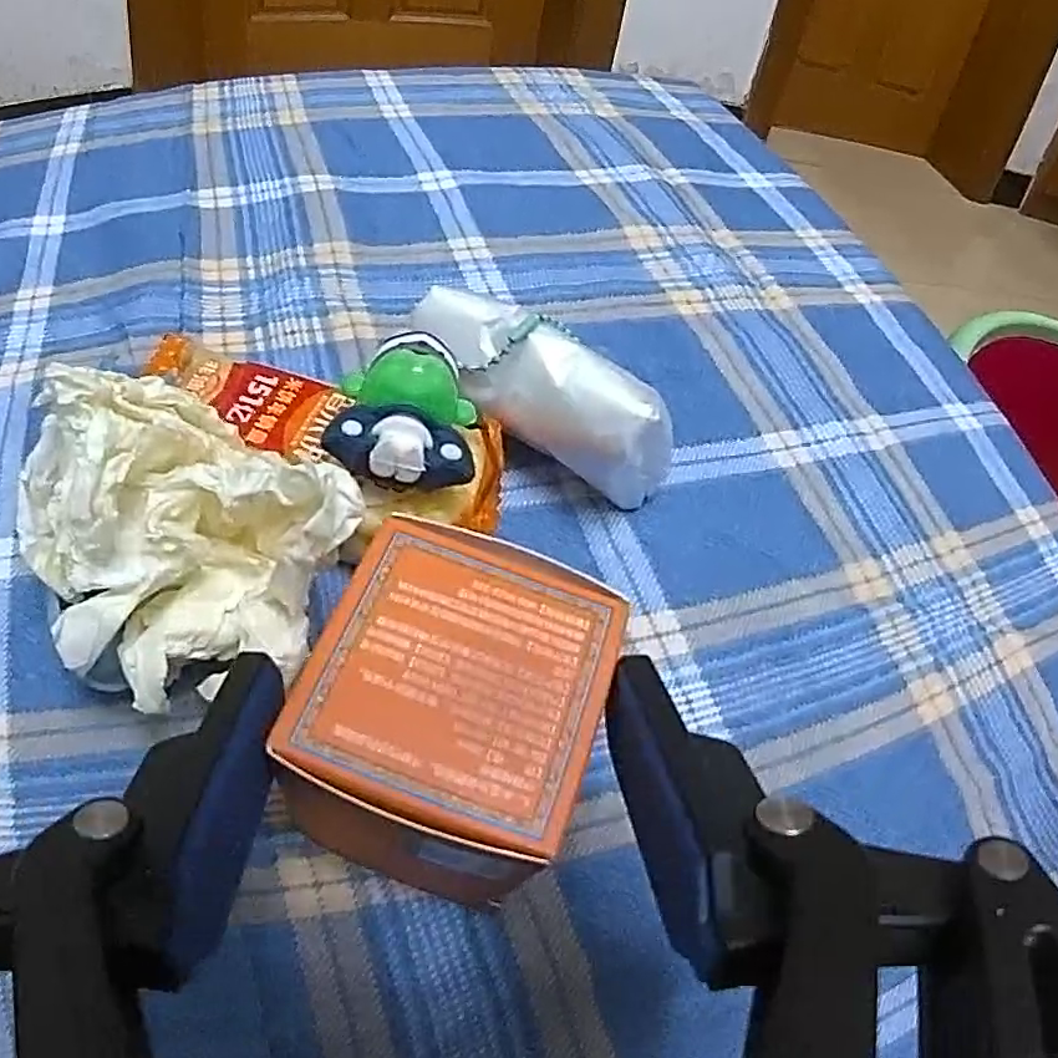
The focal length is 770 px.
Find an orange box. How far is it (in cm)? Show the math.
Position in the image: (431, 743)
Endpoints: (310, 657), (586, 762)
Size in pixels = sqrt((586 - 310)^2 + (762 - 657)^2) = 295 px
Actual size ≈ 4.3 cm
Distance from the camera = focal length * actual size / size in pixels = 770 * 4.3 / 295 = 11.2 cm
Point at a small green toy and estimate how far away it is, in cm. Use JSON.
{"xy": [410, 367], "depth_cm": 15.7}
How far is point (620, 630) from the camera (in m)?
0.12
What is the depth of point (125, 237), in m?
0.24
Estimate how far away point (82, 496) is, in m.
0.12
